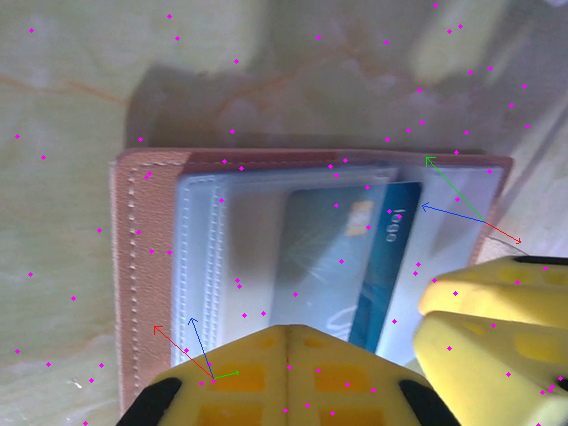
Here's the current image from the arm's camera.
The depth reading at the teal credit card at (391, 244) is 12.4 cm.
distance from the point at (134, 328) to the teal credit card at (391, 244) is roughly 8.6 cm
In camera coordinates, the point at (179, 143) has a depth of 7.8 cm.
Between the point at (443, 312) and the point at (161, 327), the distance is 8.0 cm.
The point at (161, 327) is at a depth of 8.9 cm.
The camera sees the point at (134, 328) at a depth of 8.6 cm.
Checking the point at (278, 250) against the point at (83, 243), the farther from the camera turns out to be the point at (278, 250).
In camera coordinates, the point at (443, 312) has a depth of 10.3 cm.
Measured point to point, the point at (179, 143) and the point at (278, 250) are 4.0 cm apart.
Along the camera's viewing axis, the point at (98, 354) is 8.7 cm out.
